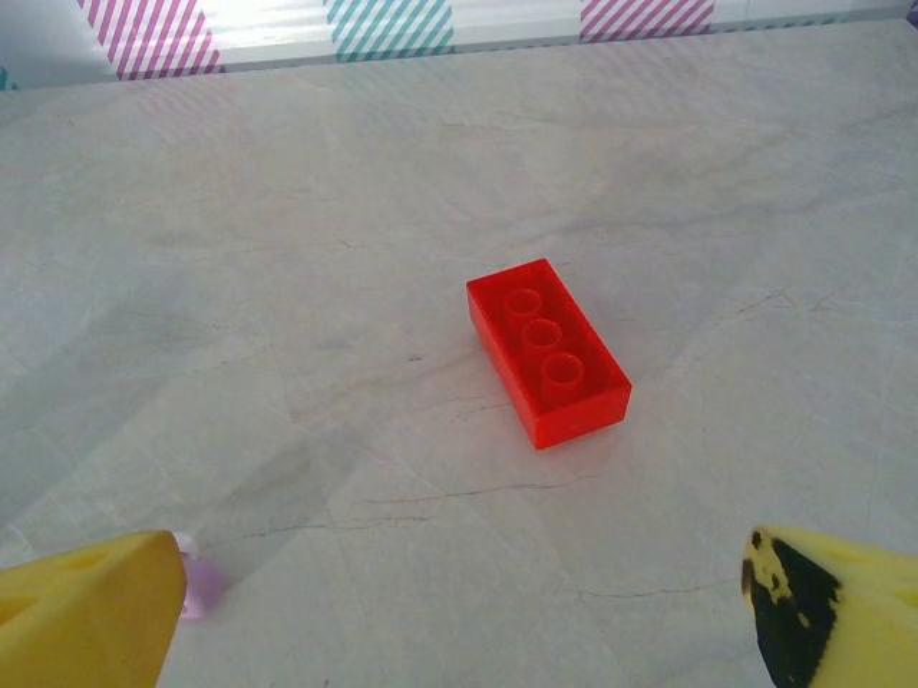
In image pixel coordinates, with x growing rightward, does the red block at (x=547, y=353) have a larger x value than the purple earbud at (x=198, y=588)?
Yes.
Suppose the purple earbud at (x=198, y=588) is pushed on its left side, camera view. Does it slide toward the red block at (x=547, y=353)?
Yes.
